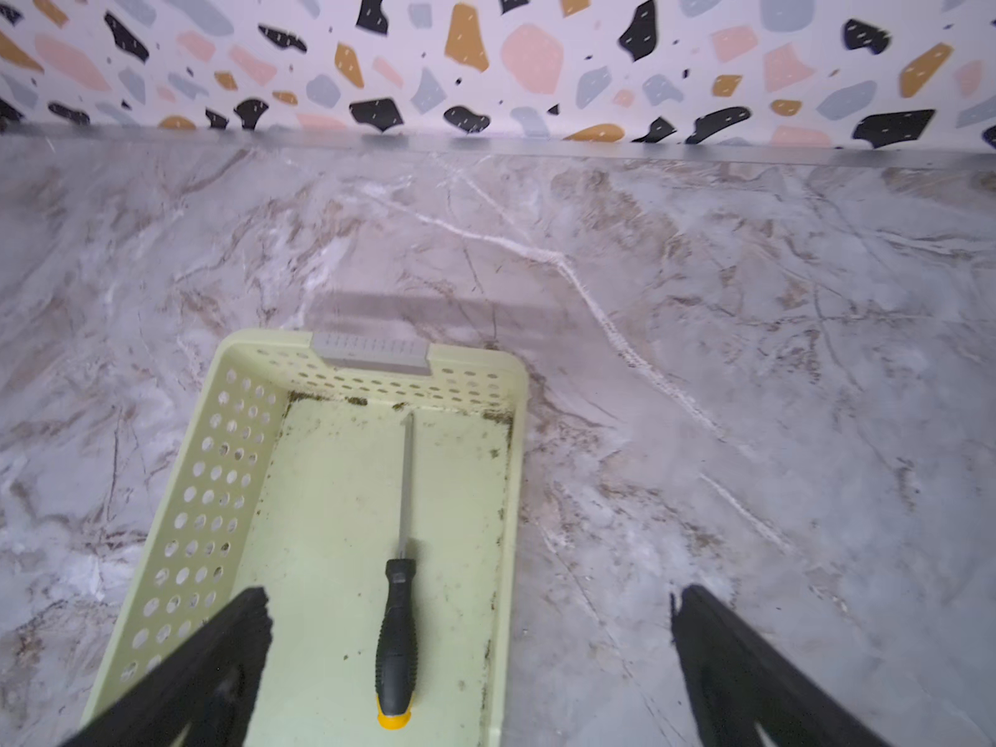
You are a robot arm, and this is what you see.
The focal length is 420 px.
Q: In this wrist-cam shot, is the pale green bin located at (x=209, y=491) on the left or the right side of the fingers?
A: left
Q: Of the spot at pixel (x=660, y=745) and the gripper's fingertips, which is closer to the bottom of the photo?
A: the spot at pixel (x=660, y=745)
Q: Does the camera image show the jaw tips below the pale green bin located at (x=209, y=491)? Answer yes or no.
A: yes
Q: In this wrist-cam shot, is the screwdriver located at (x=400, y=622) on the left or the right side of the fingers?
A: left
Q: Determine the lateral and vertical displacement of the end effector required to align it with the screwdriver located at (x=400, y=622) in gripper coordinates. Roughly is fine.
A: left: 4 centimeters; down: 17 centimeters
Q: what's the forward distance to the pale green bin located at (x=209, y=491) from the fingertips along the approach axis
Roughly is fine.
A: 15 centimeters
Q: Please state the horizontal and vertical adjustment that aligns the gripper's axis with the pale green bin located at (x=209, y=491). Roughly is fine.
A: left: 17 centimeters; down: 11 centimeters
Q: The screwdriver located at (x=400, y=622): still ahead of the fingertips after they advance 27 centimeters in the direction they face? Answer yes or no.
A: no
